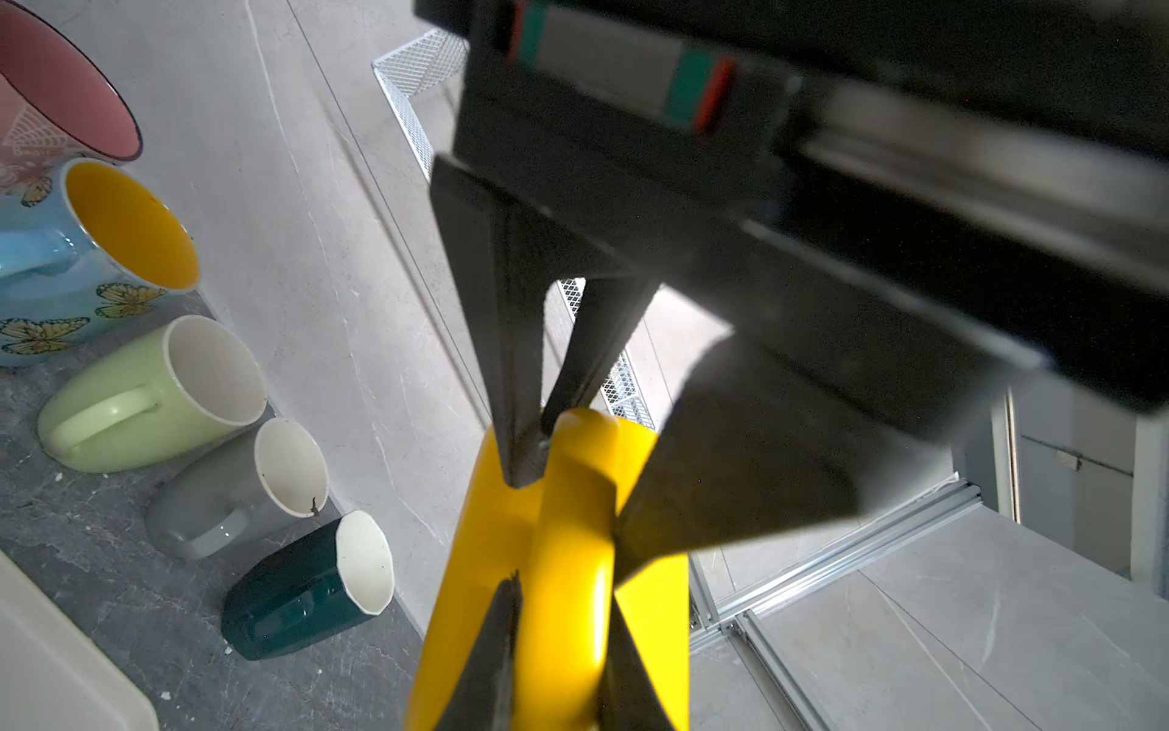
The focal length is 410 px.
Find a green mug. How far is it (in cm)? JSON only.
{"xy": [318, 587], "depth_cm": 31.4}
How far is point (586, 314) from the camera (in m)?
0.111
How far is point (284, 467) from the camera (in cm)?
35.5
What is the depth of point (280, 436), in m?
0.348
